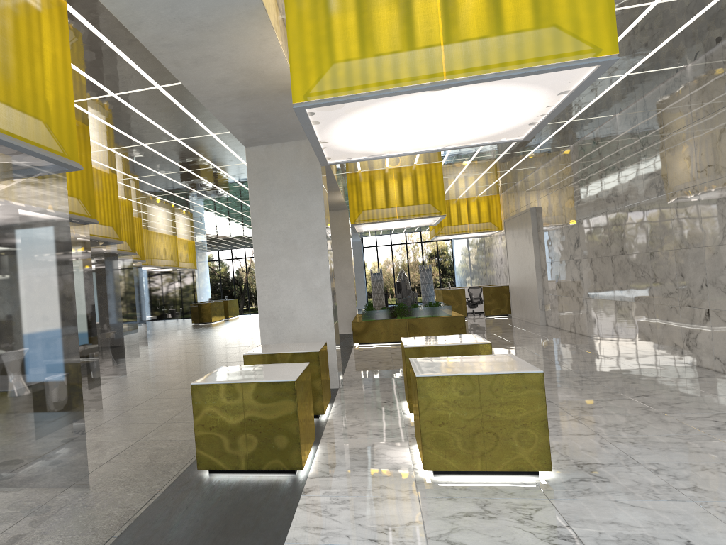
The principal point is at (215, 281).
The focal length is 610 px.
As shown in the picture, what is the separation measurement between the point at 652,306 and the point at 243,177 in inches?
454

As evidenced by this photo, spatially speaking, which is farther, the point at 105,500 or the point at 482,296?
the point at 482,296

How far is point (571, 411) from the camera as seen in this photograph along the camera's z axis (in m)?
9.30

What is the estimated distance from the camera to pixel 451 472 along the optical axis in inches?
264

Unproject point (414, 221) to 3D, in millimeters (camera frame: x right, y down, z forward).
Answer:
(6919, -2087, 21076)

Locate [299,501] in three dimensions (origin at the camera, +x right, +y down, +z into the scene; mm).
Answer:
(863, 2288, 6309)

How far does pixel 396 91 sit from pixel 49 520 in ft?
18.7

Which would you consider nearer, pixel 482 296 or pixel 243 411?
pixel 243 411

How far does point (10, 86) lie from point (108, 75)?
13.3 ft

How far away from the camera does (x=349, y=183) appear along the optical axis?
20.5m

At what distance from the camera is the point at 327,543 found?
5224 mm

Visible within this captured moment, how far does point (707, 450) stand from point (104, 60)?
935cm

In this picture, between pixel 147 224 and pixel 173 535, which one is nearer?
pixel 173 535

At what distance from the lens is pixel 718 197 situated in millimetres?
11035

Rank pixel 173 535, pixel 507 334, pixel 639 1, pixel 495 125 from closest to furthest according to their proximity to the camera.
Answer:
1. pixel 173 535
2. pixel 495 125
3. pixel 639 1
4. pixel 507 334

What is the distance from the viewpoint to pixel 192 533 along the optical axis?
5.68m

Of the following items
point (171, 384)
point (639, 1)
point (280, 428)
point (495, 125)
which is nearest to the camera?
point (280, 428)

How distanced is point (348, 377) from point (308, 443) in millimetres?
6897

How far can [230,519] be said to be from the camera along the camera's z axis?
595 centimetres

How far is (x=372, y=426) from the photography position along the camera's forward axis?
932 centimetres

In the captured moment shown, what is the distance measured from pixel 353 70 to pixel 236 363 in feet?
43.1

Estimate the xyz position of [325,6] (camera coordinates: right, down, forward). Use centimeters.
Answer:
(115, -289, 634)

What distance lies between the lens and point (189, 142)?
14.7m
